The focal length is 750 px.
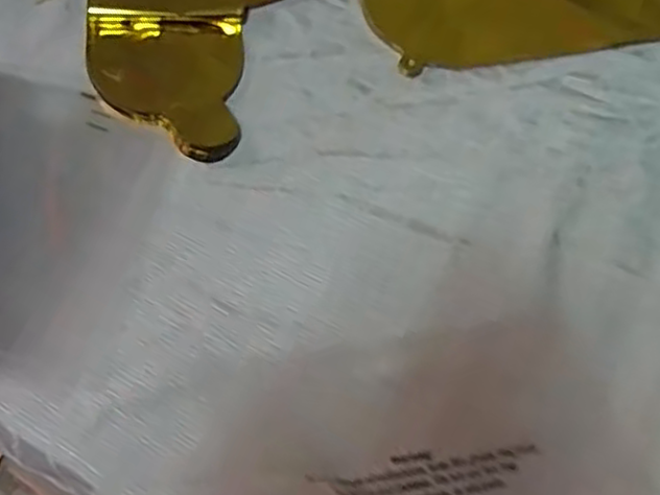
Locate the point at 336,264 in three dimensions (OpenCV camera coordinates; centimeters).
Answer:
(0.2, 0.9, 43.2)

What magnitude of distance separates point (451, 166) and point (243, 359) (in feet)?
0.59

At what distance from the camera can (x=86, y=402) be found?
0.37 m

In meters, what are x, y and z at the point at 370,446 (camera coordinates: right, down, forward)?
(0.016, 0.092, 0.378)

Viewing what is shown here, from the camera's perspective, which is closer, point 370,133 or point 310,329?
point 310,329

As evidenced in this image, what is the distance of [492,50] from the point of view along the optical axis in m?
0.52

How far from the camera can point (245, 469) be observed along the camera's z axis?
361mm

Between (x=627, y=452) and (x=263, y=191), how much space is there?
0.22 m

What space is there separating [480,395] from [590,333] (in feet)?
0.23

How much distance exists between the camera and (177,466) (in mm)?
359

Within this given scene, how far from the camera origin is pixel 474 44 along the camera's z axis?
523 mm

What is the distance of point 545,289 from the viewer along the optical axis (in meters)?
0.44

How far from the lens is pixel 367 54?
51.4 centimetres

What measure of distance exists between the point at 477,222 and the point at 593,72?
14.4cm

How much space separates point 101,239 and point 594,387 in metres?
0.26

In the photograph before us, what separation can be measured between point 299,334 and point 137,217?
0.378 ft

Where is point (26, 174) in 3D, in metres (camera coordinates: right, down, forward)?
(-0.185, -0.043, 0.433)

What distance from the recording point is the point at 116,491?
1.155 ft

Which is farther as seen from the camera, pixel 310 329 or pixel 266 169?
pixel 266 169

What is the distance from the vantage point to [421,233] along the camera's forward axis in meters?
0.45
